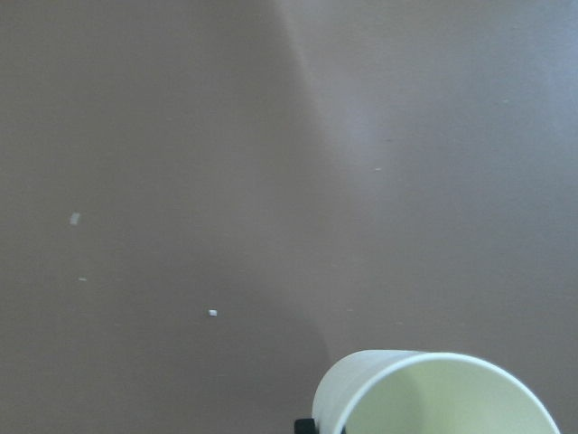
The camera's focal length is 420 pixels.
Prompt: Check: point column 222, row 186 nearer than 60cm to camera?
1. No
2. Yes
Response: 2

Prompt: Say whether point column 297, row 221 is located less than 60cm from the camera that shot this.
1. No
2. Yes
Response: 2

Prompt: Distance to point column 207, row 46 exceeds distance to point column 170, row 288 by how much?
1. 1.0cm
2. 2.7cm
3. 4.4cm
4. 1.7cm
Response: 3

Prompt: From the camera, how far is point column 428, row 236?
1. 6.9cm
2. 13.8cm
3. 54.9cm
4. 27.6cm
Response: 4

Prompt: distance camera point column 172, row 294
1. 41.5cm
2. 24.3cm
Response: 2

